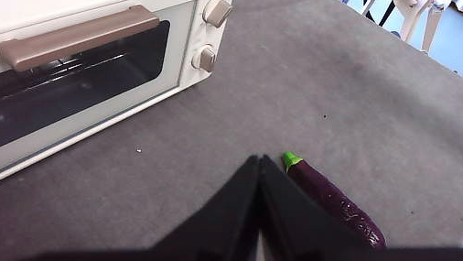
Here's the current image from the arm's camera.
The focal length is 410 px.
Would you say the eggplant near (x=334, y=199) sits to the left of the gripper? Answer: No
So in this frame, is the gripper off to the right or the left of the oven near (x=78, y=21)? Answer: Right
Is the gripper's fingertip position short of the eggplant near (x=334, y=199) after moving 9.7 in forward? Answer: Yes
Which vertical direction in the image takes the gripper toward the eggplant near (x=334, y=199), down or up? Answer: Down
